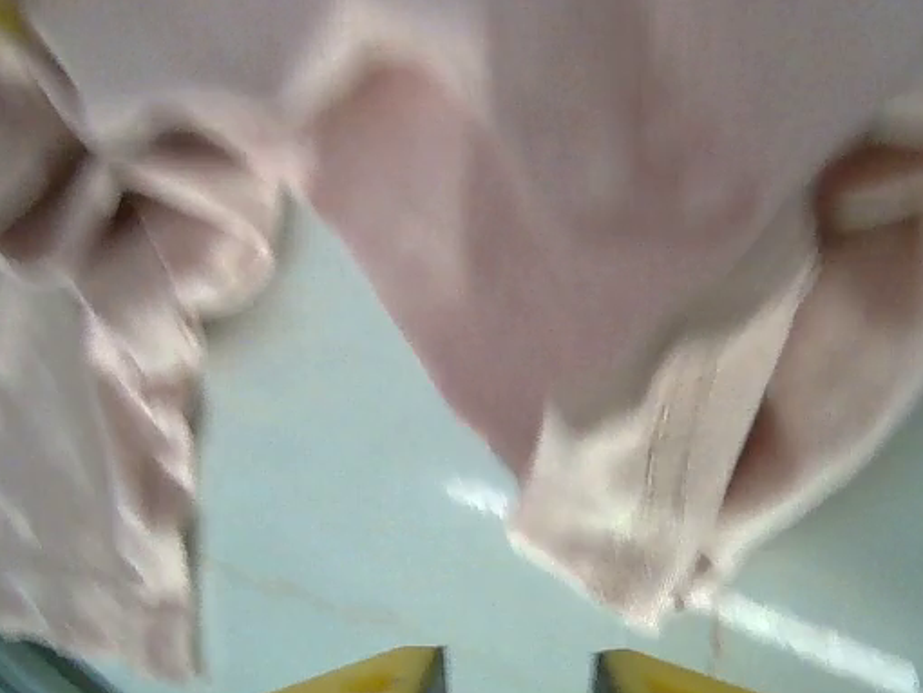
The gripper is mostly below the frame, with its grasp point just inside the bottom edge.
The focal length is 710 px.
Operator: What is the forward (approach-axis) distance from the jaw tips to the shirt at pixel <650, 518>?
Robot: 34 millimetres.
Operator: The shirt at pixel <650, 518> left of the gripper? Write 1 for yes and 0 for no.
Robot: 0
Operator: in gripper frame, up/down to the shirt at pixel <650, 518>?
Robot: 3 millimetres up.
